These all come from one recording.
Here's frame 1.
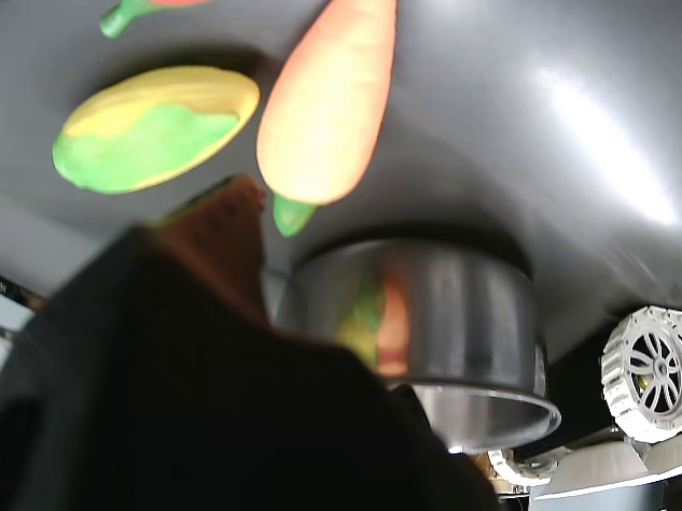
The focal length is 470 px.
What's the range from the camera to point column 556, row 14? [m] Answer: 0.150 m
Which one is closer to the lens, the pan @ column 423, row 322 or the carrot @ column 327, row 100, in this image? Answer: The carrot
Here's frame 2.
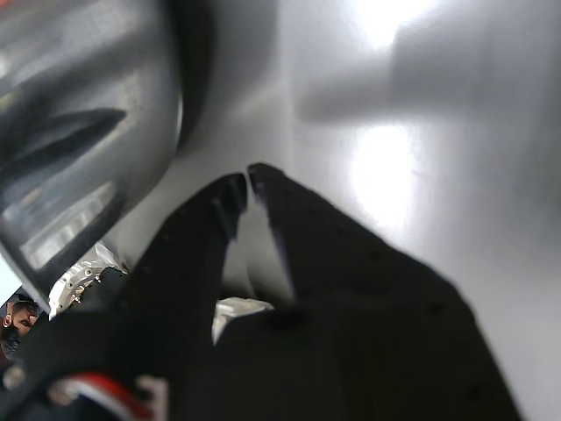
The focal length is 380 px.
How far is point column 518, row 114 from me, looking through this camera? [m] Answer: 0.082 m
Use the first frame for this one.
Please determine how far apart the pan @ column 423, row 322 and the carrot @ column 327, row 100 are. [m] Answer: 0.121 m
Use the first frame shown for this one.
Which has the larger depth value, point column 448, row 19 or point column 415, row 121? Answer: Point column 415, row 121
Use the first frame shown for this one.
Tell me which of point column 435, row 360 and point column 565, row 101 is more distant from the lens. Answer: Point column 435, row 360
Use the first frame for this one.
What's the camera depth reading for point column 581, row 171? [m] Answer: 0.219 m
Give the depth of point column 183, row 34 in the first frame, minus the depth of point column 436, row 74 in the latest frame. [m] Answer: 0.087 m
